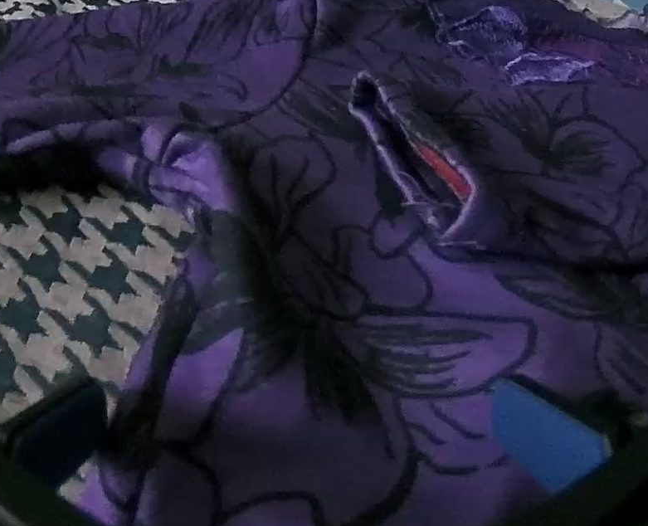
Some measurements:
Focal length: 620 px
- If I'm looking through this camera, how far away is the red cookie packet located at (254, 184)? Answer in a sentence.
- This image doesn't seem to have a red cookie packet in it.
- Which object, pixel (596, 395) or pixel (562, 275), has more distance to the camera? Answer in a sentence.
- Pixel (562, 275), it's more distant.
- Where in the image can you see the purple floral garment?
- (460, 265)
